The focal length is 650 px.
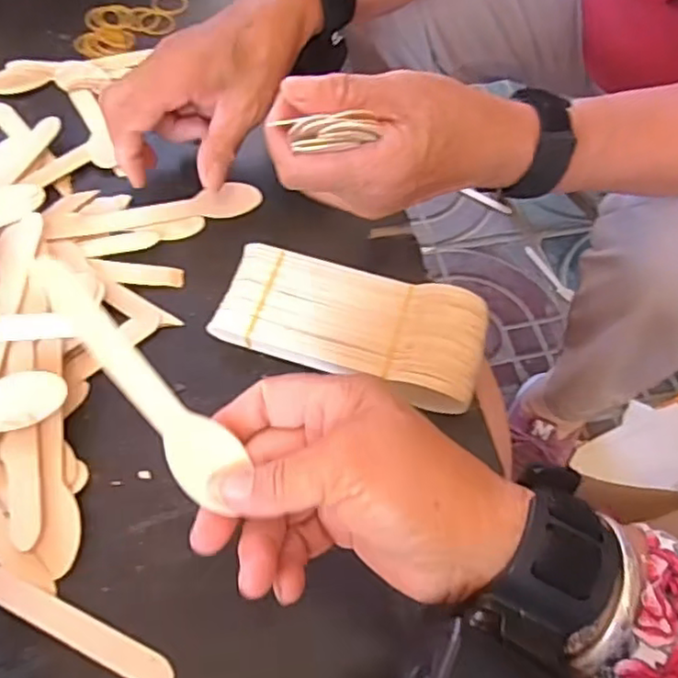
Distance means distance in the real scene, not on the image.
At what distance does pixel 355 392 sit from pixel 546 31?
603 millimetres

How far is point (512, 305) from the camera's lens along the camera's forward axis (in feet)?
3.393

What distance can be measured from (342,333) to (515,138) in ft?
0.483

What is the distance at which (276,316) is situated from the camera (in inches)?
15.48

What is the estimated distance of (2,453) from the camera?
334 mm

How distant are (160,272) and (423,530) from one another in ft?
0.864

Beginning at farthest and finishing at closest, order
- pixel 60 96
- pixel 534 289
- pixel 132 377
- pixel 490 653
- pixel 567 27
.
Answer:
pixel 534 289, pixel 567 27, pixel 60 96, pixel 132 377, pixel 490 653

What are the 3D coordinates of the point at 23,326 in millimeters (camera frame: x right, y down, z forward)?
(-179, -7, 367)

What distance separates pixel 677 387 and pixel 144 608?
94.0cm

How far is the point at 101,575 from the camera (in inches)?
12.62

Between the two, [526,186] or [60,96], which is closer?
[526,186]

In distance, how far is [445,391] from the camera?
36.8 cm

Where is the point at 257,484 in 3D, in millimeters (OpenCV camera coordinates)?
(-33, 58, 259)

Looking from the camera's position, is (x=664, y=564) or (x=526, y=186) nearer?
(x=664, y=564)

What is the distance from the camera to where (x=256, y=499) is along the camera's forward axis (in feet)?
0.851

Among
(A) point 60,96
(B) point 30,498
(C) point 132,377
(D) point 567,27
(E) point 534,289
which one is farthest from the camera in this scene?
(E) point 534,289

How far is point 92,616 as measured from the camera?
31.1cm

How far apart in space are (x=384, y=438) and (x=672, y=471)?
2.710 ft

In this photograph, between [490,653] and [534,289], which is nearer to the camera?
[490,653]

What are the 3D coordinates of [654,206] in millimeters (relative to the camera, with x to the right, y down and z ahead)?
(220, -93, 451)

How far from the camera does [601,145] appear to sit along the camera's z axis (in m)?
0.370

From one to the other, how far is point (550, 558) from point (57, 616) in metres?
0.231

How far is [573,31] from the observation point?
0.711 metres
